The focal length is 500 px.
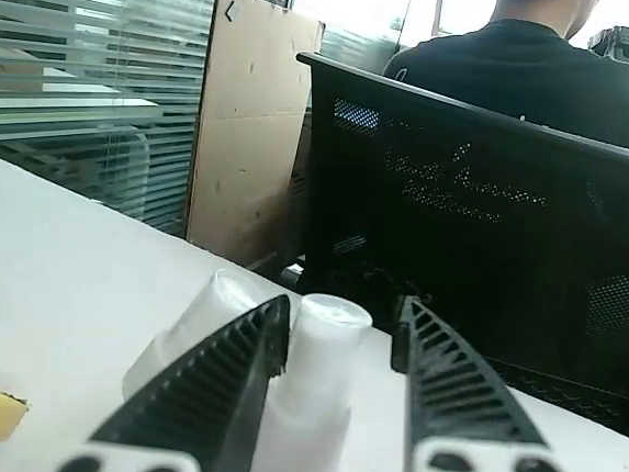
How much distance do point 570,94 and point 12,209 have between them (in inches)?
23.23

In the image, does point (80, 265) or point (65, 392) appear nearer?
point (65, 392)

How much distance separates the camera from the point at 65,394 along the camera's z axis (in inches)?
11.38

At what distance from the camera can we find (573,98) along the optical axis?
1.816 feet

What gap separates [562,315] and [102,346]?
1.355ft

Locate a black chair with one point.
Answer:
(512, 211)

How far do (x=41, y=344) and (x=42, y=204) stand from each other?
0.721 ft

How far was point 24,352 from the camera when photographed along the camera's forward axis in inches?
12.26

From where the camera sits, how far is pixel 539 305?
1.628ft

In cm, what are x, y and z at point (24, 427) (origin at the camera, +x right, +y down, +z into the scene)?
(-15.3, 10.1, 26.4)

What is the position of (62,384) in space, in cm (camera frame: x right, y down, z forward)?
(-14.8, 8.7, 29.5)

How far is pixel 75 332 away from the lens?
1.108ft

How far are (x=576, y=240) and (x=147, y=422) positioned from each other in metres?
0.46

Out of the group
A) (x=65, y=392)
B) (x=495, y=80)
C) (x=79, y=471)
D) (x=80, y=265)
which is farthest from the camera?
(x=495, y=80)

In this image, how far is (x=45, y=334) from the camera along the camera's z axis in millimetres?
329

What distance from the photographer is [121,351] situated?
13.03 inches

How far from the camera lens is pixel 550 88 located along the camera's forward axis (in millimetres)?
561

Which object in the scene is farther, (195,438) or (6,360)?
(6,360)
